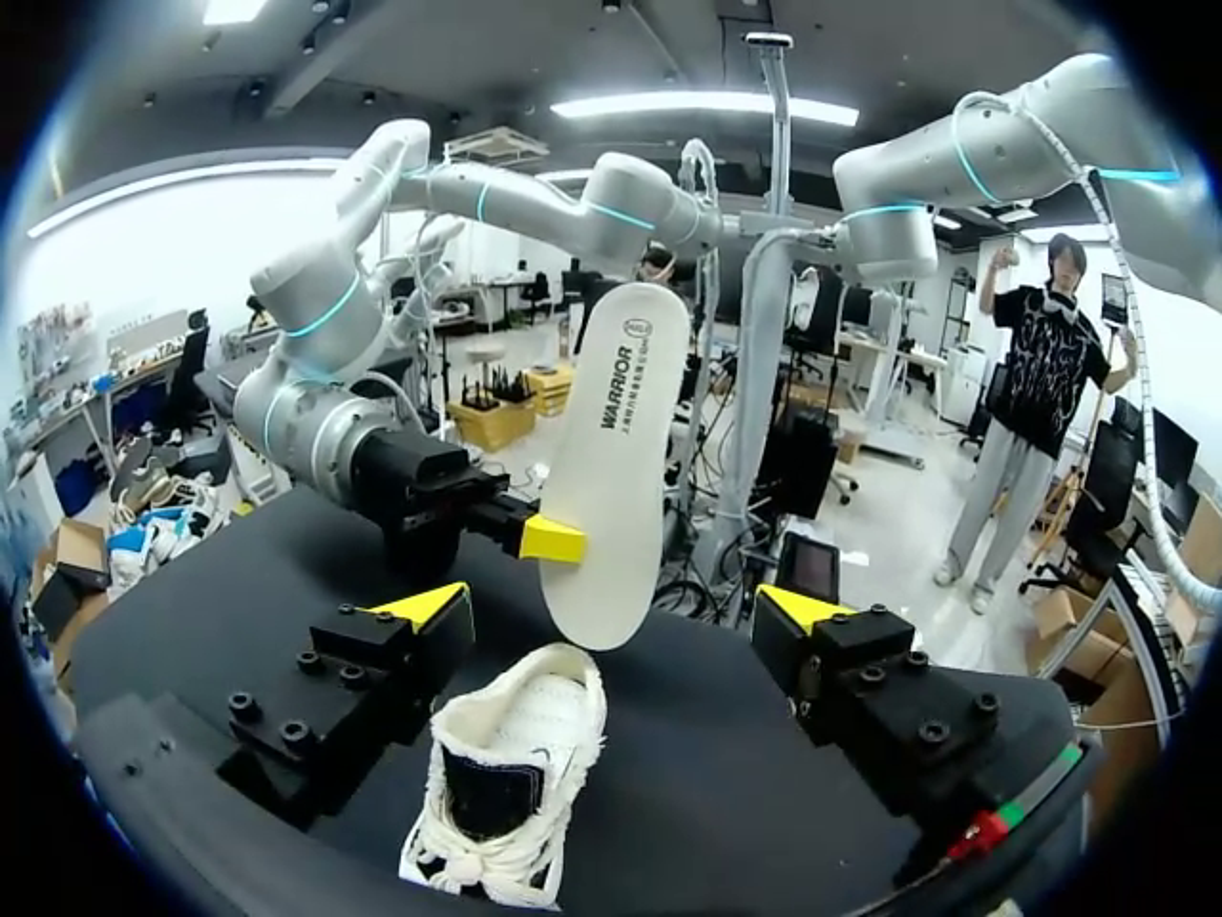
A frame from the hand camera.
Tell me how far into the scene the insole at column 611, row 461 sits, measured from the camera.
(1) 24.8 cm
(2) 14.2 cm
1
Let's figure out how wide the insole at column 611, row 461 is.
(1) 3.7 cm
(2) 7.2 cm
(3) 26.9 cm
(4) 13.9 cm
2
